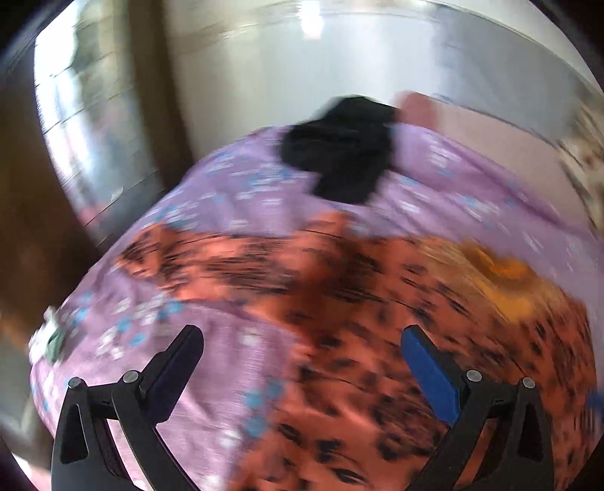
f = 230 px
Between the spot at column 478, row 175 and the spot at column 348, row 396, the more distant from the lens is the spot at column 478, row 175.
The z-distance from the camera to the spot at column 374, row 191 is 15 inches.
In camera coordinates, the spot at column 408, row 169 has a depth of 18 inches.
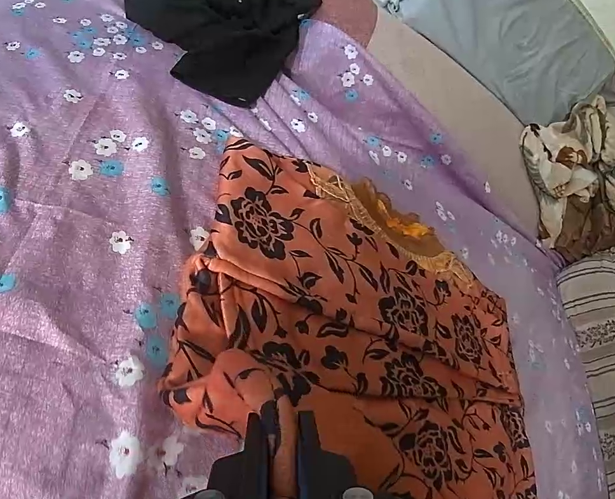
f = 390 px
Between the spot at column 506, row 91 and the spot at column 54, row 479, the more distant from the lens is the spot at column 506, row 91.
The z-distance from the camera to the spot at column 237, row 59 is 20 inches.
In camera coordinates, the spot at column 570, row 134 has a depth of 31 inches.
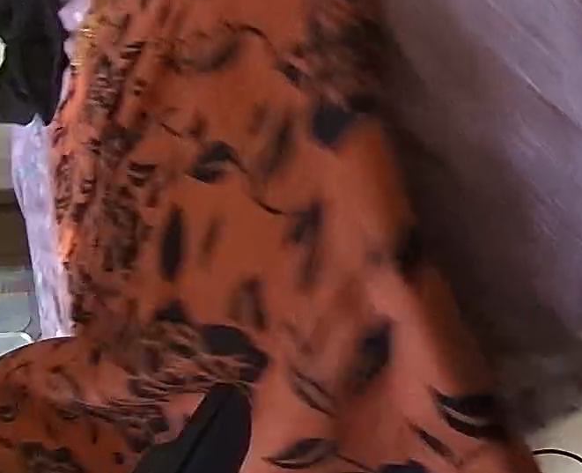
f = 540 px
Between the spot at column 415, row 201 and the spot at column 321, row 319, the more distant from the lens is the spot at column 321, row 319.
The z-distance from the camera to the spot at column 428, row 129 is 6 inches.
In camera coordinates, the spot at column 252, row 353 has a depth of 8 inches.
